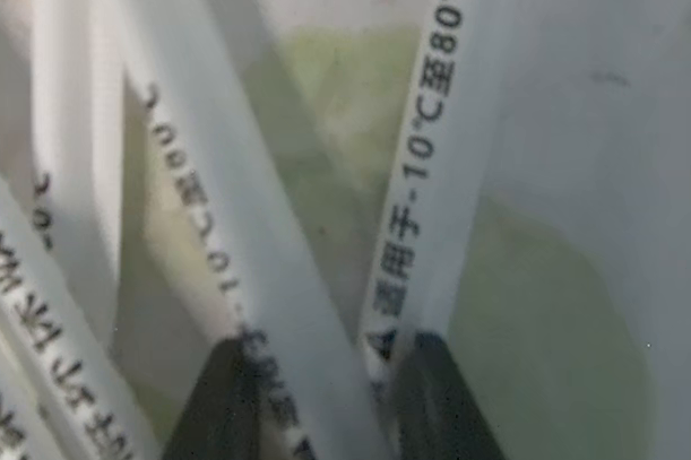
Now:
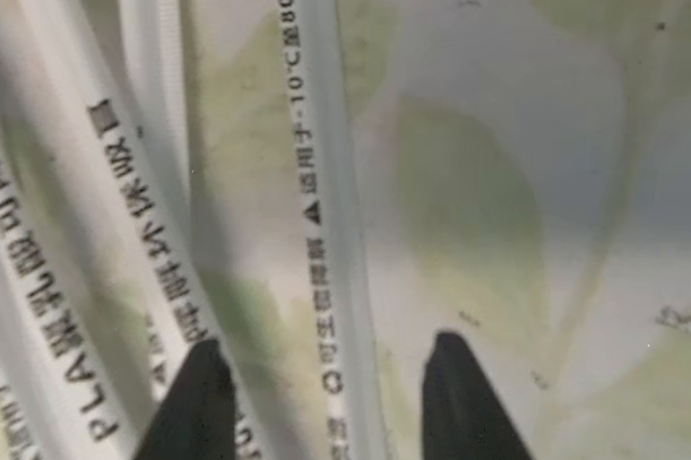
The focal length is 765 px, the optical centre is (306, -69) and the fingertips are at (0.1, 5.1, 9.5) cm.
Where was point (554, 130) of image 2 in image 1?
out of view
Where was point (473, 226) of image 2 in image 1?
[549, 409]
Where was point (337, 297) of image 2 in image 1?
out of view
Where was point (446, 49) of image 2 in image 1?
[560, 141]
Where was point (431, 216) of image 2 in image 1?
[489, 382]
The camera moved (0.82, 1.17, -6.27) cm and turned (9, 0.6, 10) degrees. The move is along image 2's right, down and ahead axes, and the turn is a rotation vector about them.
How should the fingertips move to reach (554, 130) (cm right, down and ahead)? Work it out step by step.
Match in image 1: out of view, so can't triangulate
Depth ~ 15.4 cm
Right of the camera ~ 5.0 cm
Down from the camera ~ 3.7 cm
From the fingertips = (right, down, depth) - fingertips = (5.0, 3.7, 15.4) - (0.1, 5.1, 9.5) = (4.9, -1.4, 5.9) cm
Between the fingers? no
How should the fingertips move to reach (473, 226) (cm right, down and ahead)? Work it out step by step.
Match in image 1: (549, 409)
Lens distortion: small
With the camera's turn undone = (549, 409) rotated by (-9, -0.6, -10) degrees = (668, 535)
Shift in y = 535 - 226 = 309 px
Pixels from centre = 535 - (-69) = 604 px
Depth = (focal length * move down - pixels from centre * move ahead) / shift = (765 * 1.17 - 604 * (-6.27)) / 309 = (895.05 - (-3787.08)) / 309 = 4682.13 / 309 = 15.2 cm
Right of the camera ~ 3.3 cm
Down from the camera ~ 5.4 cm
From the fingertips = (right, down, depth) - fingertips = (3.3, 5.4, 15.2) - (0.1, 5.1, 9.5) = (3.2, 0.3, 5.7) cm
Between the fingers? no
